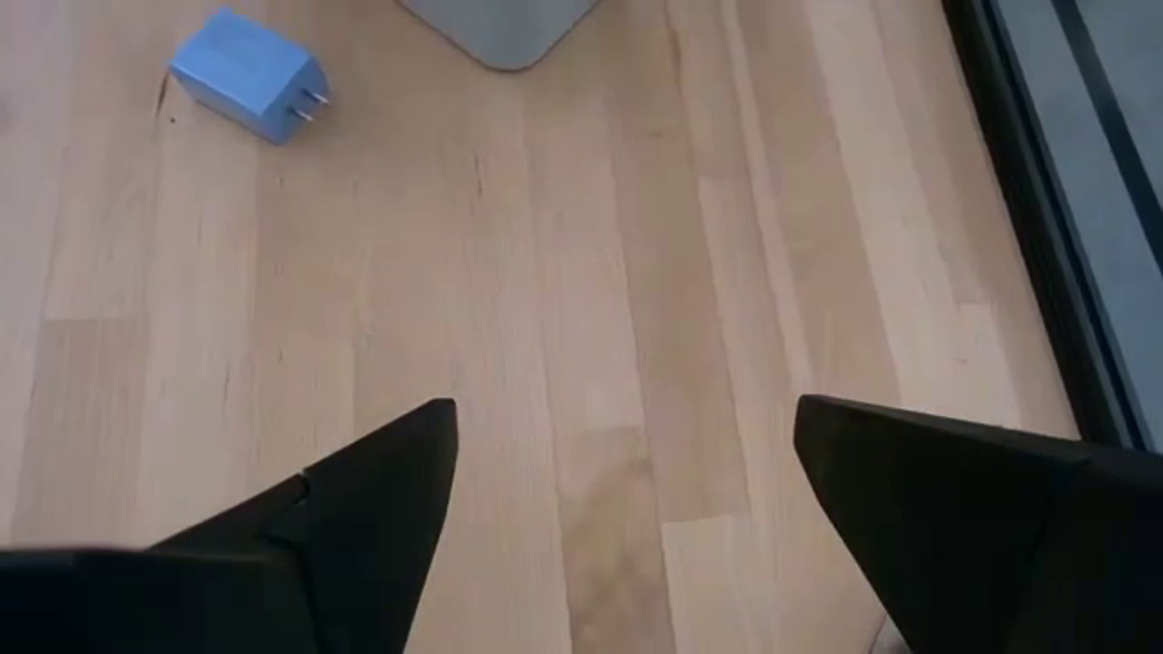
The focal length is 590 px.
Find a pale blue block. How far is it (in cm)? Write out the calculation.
Position in the image: (248, 73)
Opposite edges: (229, 115), (275, 33)
Size in the image = √((275 − 229)² + (115 − 33)²) = 94 px
Actual size ≈ 4.9 cm
Distance from the camera = focal length × actual size / size in the image = 590 × 4.9 / 94 = 30.8 cm
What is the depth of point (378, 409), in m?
0.283
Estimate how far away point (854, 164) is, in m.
0.350
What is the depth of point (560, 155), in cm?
33.0
